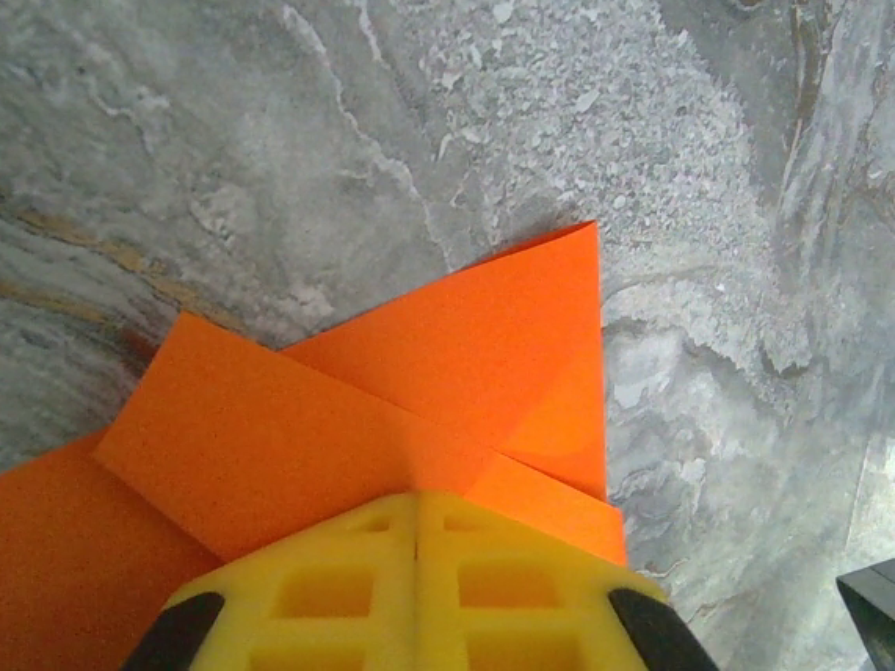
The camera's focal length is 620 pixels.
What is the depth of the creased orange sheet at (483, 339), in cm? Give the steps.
Actual size ~ 3.1 cm
Edges: (445, 423), (528, 242)
Size in the image = sqrt((528 - 445)**2 + (423 - 242)**2) = 199 px
Depth = focal length * actual size / size in the image = 620 * 3.1 / 199 = 9.7 cm
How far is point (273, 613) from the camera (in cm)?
6.1
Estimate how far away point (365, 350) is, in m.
0.082
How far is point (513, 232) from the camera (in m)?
0.096
